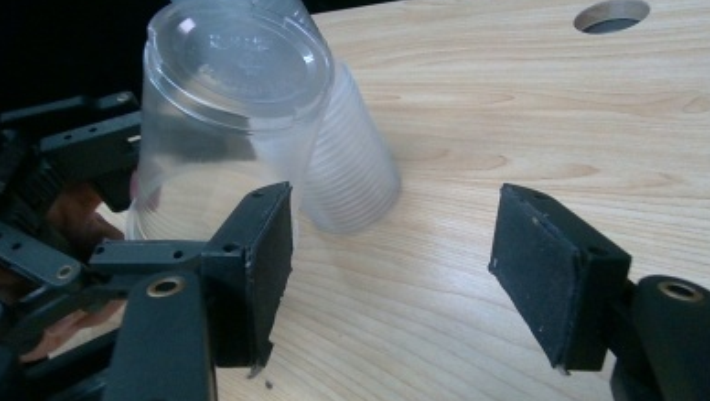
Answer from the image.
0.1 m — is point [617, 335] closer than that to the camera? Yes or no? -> yes
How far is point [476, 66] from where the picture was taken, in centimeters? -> 33.6 cm
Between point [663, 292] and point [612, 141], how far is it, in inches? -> 7.8 in
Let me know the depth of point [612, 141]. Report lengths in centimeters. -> 23.1 cm
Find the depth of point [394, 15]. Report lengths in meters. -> 0.476 m
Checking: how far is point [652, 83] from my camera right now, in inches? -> 9.8 in
